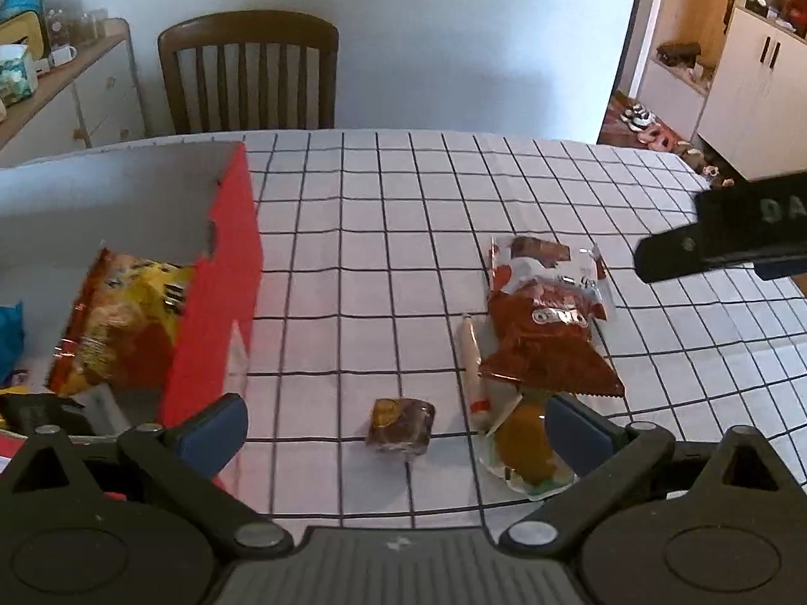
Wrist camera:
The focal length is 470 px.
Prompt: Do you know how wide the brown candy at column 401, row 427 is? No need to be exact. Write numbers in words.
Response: Three centimetres

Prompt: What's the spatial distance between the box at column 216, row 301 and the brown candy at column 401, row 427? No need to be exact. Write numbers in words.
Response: Eleven centimetres

